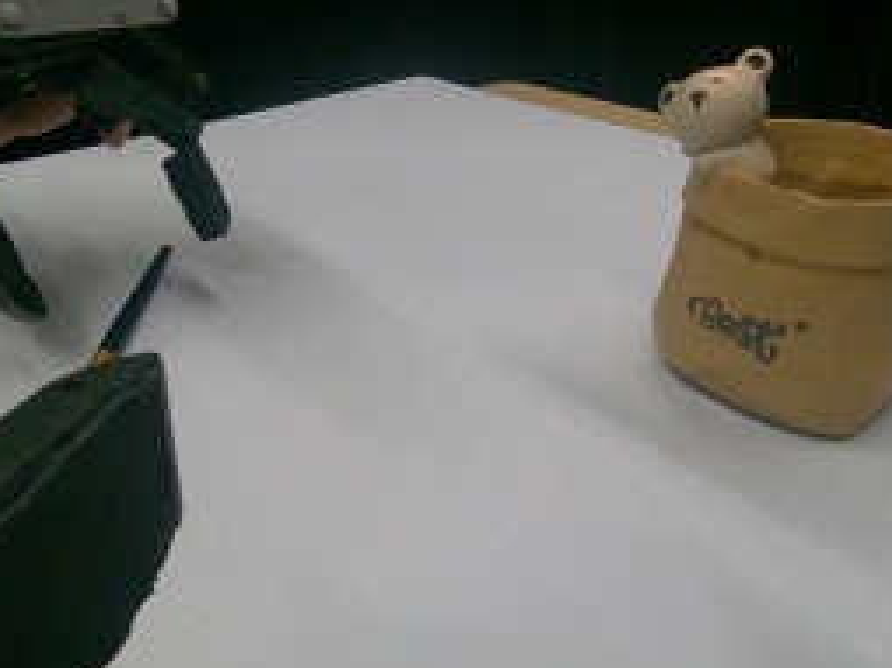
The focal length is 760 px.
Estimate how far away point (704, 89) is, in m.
0.215
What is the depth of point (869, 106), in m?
1.499
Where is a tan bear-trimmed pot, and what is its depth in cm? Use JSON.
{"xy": [792, 316], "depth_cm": 21.6}
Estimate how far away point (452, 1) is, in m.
1.390
